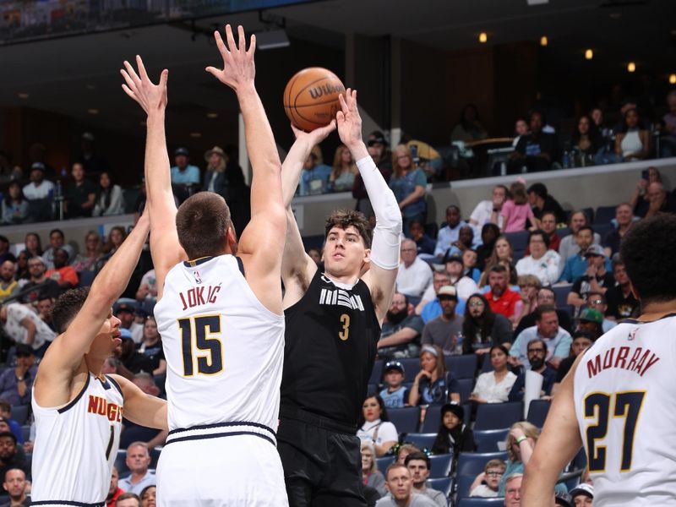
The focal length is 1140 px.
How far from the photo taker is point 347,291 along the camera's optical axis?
217 inches

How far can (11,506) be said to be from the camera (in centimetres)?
1030

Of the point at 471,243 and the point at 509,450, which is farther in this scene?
the point at 471,243

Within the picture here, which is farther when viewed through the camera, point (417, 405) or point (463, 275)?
point (463, 275)

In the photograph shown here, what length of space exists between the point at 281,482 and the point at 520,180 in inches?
447

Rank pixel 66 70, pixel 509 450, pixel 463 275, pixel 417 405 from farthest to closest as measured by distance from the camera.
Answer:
pixel 66 70, pixel 463 275, pixel 417 405, pixel 509 450

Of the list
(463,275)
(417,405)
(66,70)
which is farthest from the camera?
(66,70)

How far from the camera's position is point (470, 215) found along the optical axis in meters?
17.5

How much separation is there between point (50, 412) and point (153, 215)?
1064 mm

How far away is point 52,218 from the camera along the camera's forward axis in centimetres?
2080

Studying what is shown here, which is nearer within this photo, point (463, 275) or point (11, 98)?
point (463, 275)

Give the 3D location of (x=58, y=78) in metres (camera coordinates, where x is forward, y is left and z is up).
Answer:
(23.80, 5.82, 3.65)

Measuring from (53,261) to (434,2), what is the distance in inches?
293

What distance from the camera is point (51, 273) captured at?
57.5ft

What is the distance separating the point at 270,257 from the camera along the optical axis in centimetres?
442

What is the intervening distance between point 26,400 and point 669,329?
11.5 m

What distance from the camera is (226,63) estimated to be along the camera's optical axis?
15.4 ft

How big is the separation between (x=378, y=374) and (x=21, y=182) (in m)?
11.0

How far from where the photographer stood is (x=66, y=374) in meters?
5.14

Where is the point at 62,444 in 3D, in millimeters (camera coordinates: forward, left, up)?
(5133, 1236, -860)

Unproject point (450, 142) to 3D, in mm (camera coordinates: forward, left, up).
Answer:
(20031, -1978, 1948)

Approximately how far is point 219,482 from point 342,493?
3.69 ft

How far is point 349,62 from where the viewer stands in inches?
808
